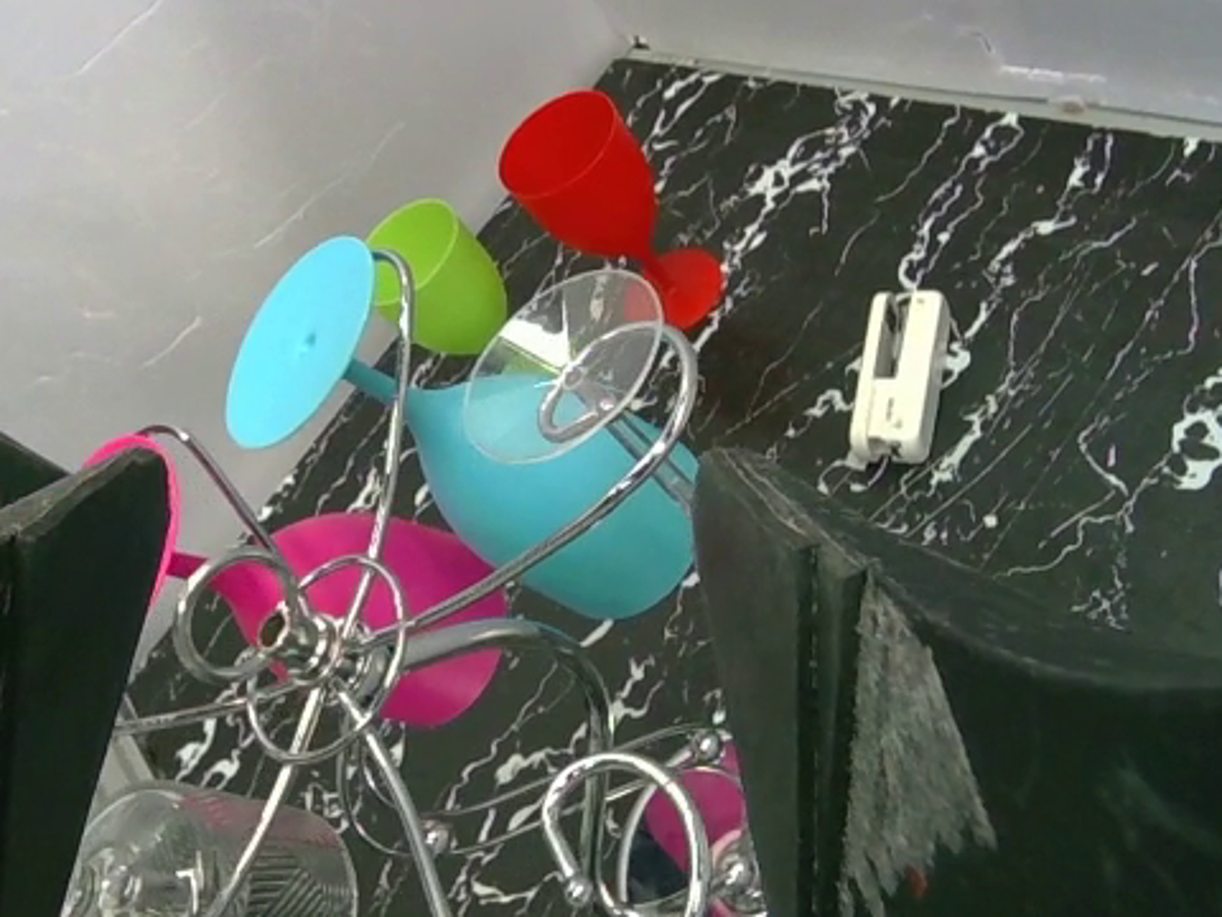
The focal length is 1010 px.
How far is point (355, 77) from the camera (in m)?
0.81
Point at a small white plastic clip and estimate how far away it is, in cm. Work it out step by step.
Position in the image: (902, 375)
Opposite edges: (860, 372), (940, 385)
Apparent span = √((940 - 860)² + (385 - 372)²) = 81 px
Actual span ≈ 4.2 cm
Depth = focal length · actual span / apparent span = 1010 · 4.2 / 81 = 52.4 cm
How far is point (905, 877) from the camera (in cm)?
8.1
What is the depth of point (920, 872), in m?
0.08
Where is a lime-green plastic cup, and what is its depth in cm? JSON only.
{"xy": [444, 266], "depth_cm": 60.9}
